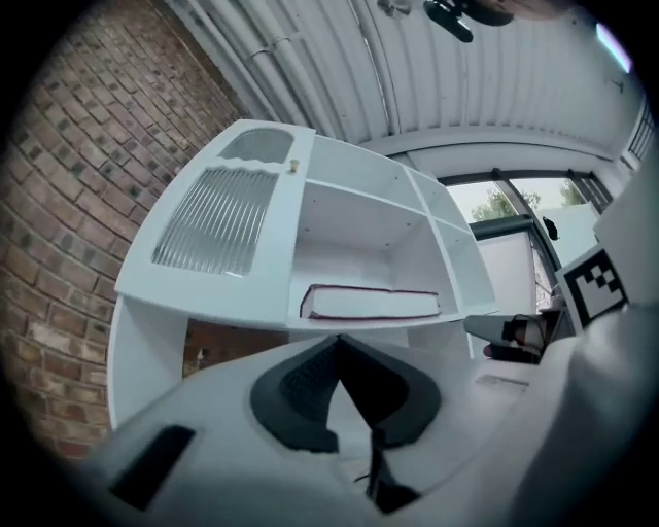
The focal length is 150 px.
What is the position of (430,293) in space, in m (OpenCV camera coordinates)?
(0.214, 0.072, 0.300)

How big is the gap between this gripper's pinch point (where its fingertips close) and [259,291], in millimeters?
135

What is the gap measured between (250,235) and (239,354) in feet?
2.023

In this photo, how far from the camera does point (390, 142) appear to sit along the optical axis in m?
1.215

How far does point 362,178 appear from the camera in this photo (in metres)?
0.648

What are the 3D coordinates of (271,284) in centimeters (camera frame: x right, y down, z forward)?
(-8.3, 3.3, 20.4)

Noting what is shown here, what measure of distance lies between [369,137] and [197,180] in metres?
1.694

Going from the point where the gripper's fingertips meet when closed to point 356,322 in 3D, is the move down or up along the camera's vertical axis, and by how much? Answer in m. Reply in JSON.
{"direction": "down", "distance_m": 0.044}

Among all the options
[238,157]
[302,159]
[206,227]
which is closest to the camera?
[206,227]

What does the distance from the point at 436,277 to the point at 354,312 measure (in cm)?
31.3

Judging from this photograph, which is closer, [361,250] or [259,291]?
[259,291]

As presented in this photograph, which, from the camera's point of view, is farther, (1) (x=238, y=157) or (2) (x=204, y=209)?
(1) (x=238, y=157)

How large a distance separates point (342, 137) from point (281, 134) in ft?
4.212

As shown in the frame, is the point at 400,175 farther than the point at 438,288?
Yes

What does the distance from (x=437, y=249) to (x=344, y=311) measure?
1.166ft

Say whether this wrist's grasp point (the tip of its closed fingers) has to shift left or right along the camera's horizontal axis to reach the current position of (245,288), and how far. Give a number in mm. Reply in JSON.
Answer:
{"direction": "left", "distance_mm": 124}

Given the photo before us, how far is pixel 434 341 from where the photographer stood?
1.246 ft

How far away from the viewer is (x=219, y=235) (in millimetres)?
220

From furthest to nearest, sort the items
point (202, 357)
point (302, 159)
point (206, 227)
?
point (202, 357)
point (302, 159)
point (206, 227)

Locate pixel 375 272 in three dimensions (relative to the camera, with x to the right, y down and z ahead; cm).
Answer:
(16.7, 4.4, 58.5)

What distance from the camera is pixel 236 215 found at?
244 millimetres

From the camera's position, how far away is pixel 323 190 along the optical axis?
37.6 centimetres

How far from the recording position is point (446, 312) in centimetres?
34.5

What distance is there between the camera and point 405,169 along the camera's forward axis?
1.909 feet

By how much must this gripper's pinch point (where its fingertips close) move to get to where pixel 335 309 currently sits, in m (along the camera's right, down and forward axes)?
(-0.003, 0.020, 0.118)

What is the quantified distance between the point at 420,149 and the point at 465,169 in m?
0.558

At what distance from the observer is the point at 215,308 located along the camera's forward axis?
0.168 meters
